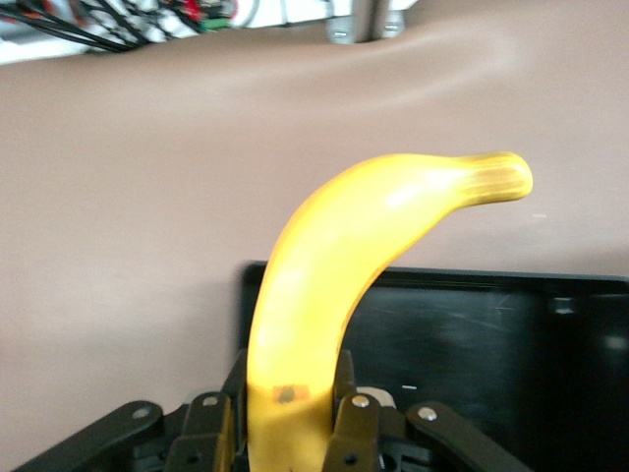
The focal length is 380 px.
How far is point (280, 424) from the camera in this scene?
12.5 centimetres

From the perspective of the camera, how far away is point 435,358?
15.18 inches

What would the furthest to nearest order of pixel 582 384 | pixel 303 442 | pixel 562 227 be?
pixel 562 227 > pixel 582 384 > pixel 303 442

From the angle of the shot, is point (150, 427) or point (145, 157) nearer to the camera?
point (150, 427)

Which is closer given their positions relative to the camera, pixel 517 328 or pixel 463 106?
pixel 517 328

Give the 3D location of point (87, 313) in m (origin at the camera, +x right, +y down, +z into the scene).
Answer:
(-0.248, 0.079, 0.408)

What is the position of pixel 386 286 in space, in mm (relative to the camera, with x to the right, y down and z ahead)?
(72, 48, 396)

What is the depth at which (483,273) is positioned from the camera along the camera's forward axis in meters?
0.311

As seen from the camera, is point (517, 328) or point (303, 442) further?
point (517, 328)

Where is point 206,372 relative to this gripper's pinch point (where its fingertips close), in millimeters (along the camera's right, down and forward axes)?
(-105, 75, 231)

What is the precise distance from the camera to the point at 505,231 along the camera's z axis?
15.70 inches

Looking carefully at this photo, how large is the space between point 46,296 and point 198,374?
0.189 m

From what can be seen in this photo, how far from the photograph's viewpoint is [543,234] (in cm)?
39.7

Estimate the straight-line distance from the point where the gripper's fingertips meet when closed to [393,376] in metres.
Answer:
0.249

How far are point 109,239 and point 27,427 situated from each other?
8.34 inches

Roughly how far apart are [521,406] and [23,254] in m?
0.553

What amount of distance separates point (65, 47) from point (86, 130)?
110 mm

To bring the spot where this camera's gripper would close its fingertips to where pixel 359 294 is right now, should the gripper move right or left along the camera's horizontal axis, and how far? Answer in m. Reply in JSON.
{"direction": "right", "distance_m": 0.025}

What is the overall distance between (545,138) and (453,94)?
110 mm

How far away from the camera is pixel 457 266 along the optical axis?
0.397 m

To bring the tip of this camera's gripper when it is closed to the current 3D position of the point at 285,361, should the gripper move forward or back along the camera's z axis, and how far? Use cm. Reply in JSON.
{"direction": "back", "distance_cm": 3.8}

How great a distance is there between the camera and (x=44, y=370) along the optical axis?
403 mm

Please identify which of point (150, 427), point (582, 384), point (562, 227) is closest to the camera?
point (150, 427)

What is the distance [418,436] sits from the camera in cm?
10.5

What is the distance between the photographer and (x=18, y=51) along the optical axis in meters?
0.453

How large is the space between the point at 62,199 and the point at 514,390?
52.5 cm

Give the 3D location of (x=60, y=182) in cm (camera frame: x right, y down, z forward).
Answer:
(-29.1, -6.5, 42.7)
